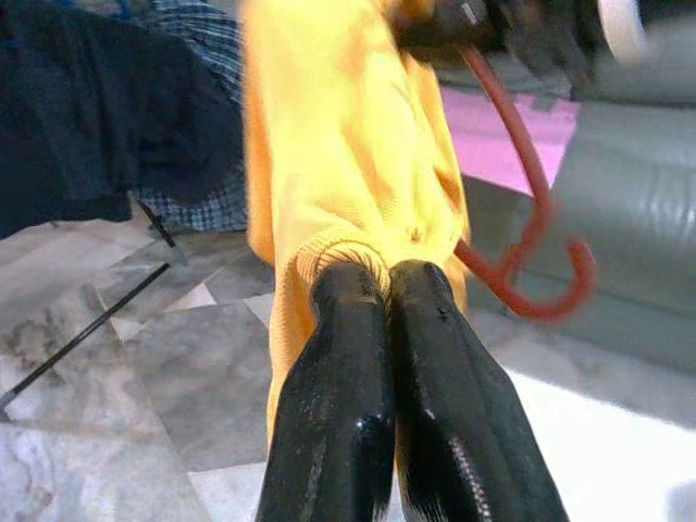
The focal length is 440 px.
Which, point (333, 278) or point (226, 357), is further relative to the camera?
point (226, 357)

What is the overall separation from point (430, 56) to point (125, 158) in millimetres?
547

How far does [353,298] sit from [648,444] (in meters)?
1.01

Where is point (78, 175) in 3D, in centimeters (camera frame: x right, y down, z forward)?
(-38.1, -11.9, 61.1)

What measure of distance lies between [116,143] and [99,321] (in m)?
0.70

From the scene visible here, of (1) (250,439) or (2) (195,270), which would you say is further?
(2) (195,270)

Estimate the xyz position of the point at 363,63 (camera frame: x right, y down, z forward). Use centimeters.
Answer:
(0.5, -7.3, 16.2)

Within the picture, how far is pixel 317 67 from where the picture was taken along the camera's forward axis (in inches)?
6.25

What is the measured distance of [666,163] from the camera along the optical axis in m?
0.79

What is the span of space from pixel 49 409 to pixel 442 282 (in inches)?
45.59

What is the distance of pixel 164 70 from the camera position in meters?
0.61

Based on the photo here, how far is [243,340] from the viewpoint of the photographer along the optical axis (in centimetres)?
106.2

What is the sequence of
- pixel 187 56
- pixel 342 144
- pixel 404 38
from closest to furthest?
pixel 342 144
pixel 404 38
pixel 187 56

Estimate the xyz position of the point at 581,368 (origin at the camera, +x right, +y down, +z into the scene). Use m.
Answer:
(0.510, 0.239, 0.966)

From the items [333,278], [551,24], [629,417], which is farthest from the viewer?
[629,417]

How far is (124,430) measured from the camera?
0.91 metres

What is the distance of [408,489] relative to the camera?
62 mm

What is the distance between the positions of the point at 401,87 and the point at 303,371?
0.13 m

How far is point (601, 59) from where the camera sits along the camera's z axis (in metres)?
0.18

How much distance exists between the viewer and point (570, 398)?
0.91m

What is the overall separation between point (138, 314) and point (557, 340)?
3.447ft

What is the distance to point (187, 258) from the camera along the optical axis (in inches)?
51.41
